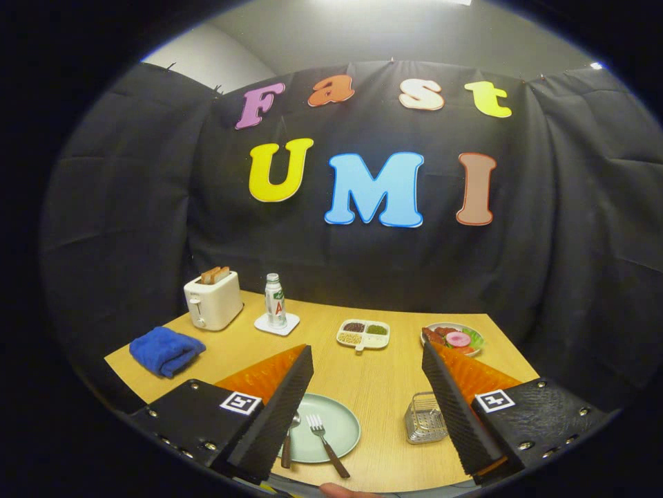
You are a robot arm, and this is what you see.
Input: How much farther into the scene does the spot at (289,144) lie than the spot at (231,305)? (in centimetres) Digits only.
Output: 11.9
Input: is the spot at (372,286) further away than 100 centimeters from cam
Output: Nope
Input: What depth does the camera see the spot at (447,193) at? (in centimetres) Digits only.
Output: 69.0
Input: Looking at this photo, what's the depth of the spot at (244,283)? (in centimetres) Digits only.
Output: 108.7
